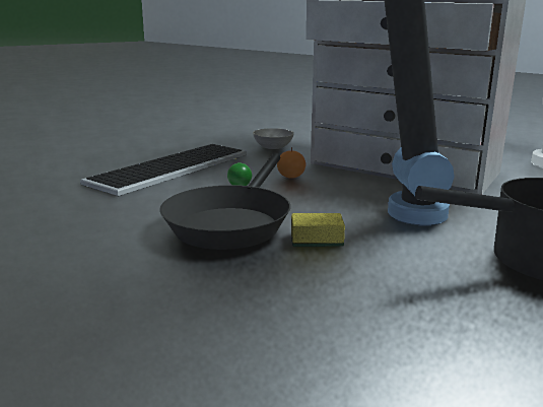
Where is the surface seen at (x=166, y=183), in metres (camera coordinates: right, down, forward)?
(-0.244, -0.048, 1.259)

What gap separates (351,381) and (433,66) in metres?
0.80

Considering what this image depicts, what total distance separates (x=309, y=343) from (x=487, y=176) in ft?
2.48

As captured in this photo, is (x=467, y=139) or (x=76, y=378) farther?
(x=467, y=139)

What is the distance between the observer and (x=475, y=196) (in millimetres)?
802

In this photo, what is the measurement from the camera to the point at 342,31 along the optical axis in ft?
3.90

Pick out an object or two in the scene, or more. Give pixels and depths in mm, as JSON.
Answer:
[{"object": "keyboard", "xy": [161, 170], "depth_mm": 1300}, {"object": "ball", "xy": [240, 175], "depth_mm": 1196}, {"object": "bowl", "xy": [273, 141], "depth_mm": 1524}]

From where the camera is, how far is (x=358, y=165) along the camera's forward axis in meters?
1.33

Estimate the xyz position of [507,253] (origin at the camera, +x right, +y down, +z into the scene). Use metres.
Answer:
(0.392, 0.083, 0.848)

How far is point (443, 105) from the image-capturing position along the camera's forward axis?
1.17 metres

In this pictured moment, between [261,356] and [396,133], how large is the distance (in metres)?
0.77

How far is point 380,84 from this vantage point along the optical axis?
1.24 meters

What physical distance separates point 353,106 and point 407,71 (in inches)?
14.18

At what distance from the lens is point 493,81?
1.10 metres

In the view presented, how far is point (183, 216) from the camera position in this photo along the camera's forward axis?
3.415 ft

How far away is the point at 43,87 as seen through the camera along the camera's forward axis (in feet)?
8.62
